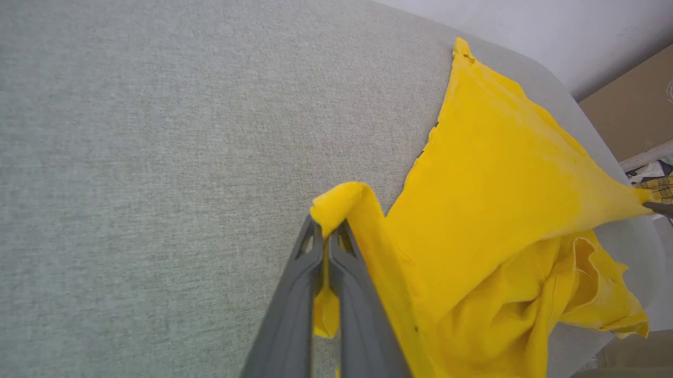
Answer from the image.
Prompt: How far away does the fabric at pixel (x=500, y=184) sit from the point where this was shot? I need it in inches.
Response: I'd estimate 8.2 in.

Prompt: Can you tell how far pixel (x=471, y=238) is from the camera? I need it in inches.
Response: 7.1 in, roughly.

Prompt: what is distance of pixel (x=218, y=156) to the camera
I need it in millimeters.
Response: 147 mm.

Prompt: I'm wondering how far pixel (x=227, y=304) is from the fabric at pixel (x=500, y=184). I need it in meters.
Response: About 0.211 m.

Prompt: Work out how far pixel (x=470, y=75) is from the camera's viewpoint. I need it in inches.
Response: Looks like 11.4 in.

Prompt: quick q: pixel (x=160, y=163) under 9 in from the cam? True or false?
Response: true

